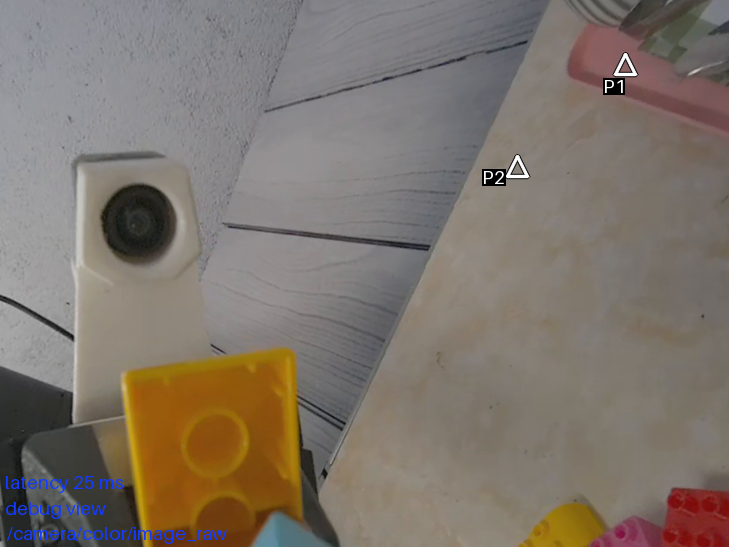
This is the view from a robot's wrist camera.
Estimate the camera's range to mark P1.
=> 53.0cm
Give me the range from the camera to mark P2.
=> 60.4cm
